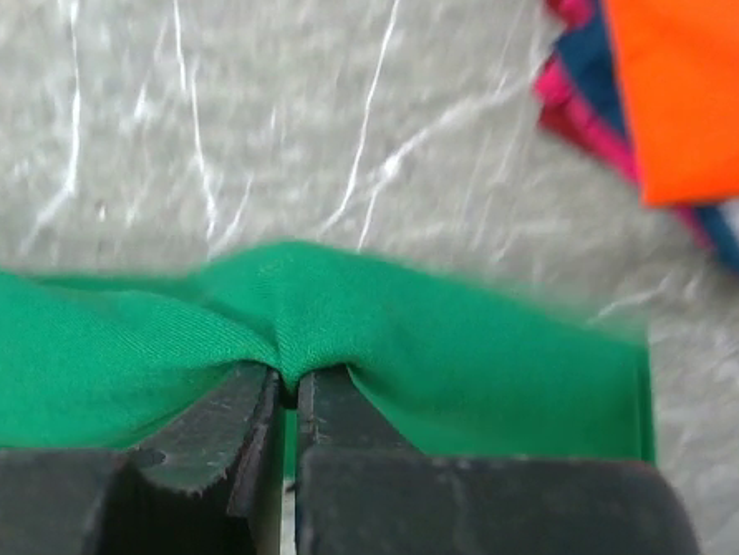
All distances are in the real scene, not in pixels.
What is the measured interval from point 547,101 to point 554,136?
2.7 centimetres

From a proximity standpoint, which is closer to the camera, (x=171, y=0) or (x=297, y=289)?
(x=297, y=289)

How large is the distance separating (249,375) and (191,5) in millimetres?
543

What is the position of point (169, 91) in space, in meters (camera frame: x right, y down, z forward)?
(-0.169, -0.157, 0.535)

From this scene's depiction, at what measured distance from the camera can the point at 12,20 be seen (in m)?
0.59

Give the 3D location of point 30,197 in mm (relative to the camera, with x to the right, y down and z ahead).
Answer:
(-280, -66, 516)

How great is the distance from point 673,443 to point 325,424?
1.220 ft

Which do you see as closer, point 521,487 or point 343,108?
point 521,487

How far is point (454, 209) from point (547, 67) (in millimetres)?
126

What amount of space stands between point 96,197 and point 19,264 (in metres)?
0.08

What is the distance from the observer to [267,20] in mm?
548

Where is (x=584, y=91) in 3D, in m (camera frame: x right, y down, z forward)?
(0.136, -0.118, 0.422)

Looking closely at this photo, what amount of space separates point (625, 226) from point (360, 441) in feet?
1.34

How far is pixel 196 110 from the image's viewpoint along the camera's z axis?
1.722 ft

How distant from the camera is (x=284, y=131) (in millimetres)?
507

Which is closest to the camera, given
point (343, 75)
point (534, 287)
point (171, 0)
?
point (534, 287)

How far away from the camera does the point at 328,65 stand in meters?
0.52

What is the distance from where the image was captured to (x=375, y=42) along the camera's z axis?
52.6cm

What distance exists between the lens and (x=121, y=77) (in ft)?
1.79

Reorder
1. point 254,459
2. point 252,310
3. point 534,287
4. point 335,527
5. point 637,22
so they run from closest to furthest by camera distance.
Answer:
point 335,527 → point 254,459 → point 252,310 → point 637,22 → point 534,287

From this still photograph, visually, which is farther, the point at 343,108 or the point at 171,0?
the point at 171,0

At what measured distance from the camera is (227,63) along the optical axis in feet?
1.76

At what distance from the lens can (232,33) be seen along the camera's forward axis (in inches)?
21.55
